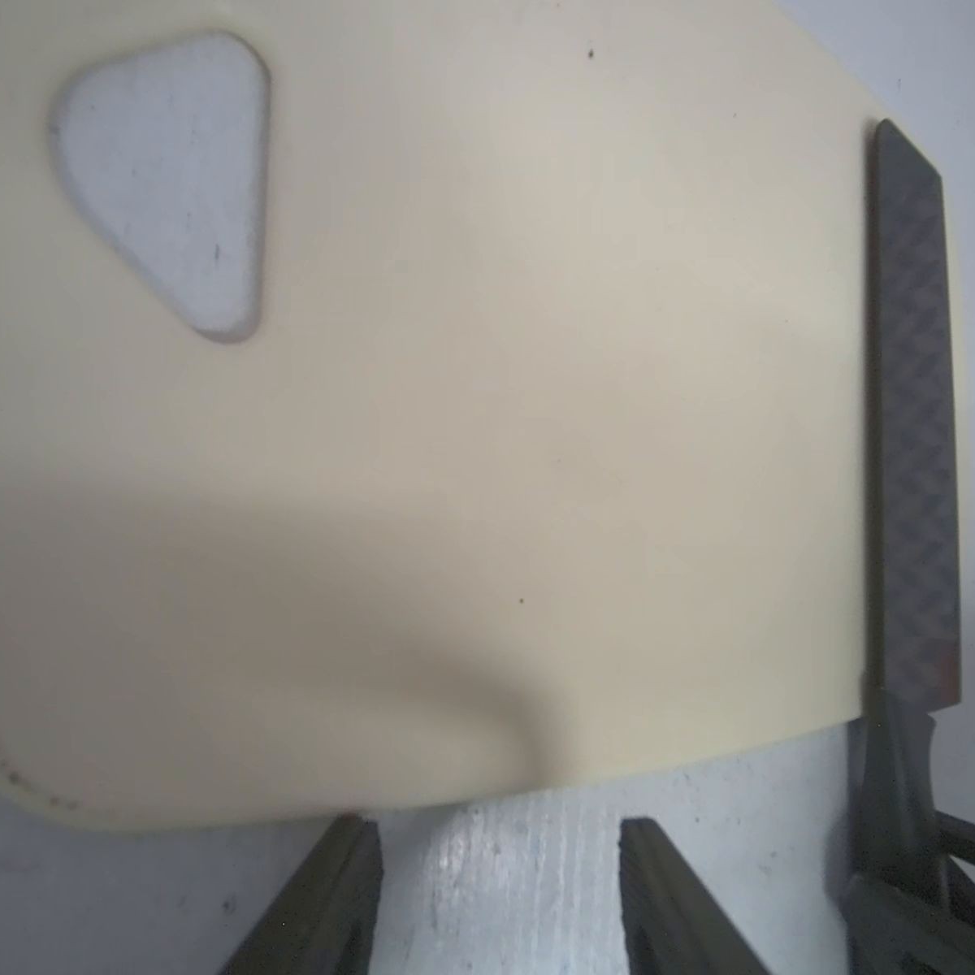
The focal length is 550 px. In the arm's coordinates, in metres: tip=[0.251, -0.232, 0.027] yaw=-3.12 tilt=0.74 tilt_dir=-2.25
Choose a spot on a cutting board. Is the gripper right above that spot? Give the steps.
Cutting board: at (402, 422)
Where the gripper would land: (409, 781)
Offset right in the image ≈ -0.004 m
Offset up in the image ≈ 0.064 m
Image right, in the arm's axes = (cos(yaw), sin(yaw)) = (cos(-3.12), sin(-3.12)) = (-1.000, -0.022)
Image up, in the arm's axes = (-sin(yaw), cos(yaw)) = (0.022, -1.000)
Move = offset right × image right + offset up × image up = -0.004 × (-1.000, -0.022) + 0.064 × (0.022, -1.000) = (0.005, -0.064) m
Target = tip + move = (0.251, -0.232) + (0.005, -0.064) = (0.256, -0.296) m
Distance to move = √(0.005² + (-0.064)²) = 0.064 m
Lined up (within 0.02 m)? 0.064 ≥ 0.02, so no
